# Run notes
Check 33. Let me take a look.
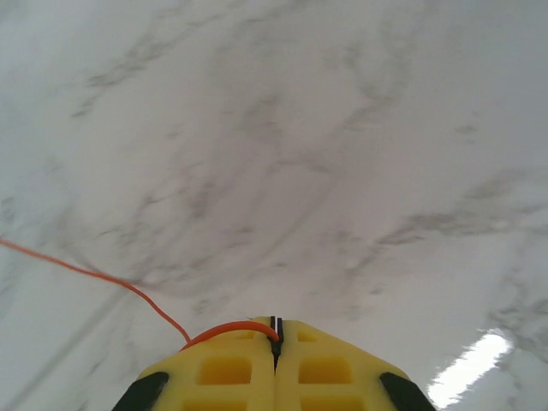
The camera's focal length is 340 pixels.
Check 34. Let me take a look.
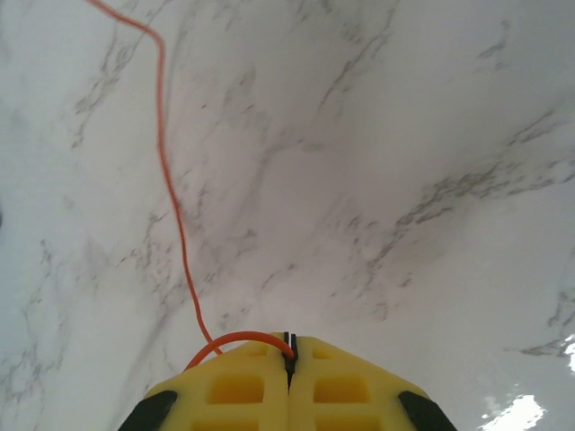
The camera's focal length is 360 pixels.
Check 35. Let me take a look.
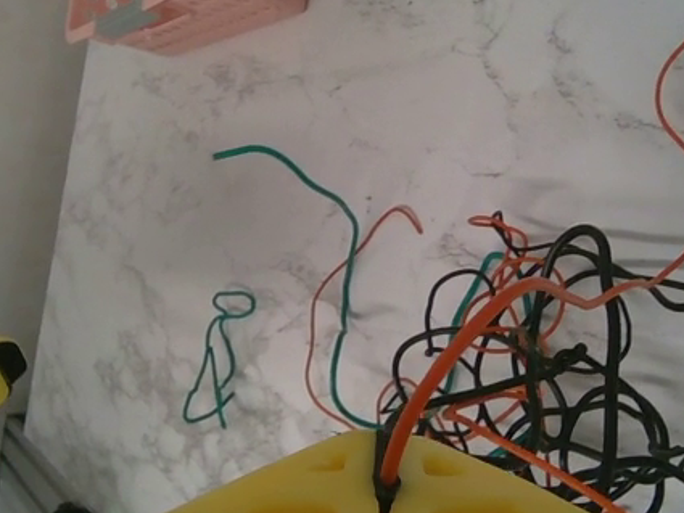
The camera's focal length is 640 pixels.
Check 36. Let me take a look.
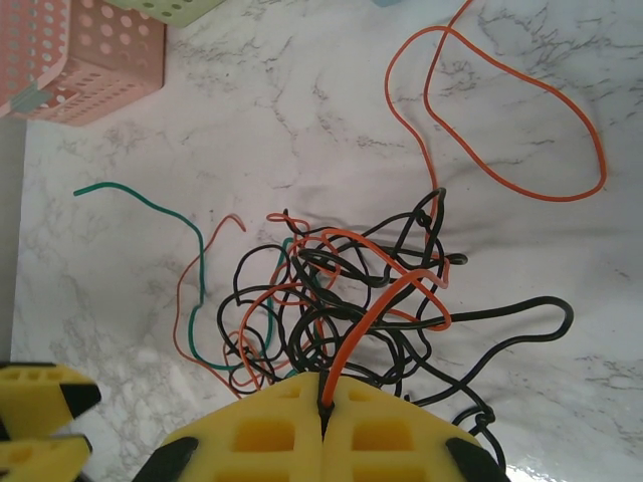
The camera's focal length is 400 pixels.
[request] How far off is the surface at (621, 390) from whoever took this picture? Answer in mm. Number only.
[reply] 148
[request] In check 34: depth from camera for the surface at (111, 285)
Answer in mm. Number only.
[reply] 192
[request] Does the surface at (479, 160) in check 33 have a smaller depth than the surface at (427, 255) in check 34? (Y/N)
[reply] N
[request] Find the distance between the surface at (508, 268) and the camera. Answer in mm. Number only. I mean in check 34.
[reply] 114
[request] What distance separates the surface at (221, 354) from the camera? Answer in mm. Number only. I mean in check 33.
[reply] 72
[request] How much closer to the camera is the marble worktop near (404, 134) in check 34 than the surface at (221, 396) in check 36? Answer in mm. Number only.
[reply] 168
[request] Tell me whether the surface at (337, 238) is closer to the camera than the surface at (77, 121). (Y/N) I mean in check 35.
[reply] Y
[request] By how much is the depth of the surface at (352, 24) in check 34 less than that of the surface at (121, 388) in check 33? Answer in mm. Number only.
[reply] 43
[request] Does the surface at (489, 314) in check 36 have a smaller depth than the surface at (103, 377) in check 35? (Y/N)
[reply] Y
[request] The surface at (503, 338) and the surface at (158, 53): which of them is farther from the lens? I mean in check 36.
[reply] surface at (158, 53)
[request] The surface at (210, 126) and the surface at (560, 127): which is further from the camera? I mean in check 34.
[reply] surface at (210, 126)
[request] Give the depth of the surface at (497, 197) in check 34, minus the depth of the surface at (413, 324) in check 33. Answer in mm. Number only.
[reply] -31
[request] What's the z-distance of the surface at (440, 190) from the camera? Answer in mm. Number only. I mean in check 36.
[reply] 193
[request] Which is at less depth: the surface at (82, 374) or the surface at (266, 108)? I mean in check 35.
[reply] surface at (266, 108)
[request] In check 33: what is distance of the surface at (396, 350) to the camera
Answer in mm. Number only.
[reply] 146
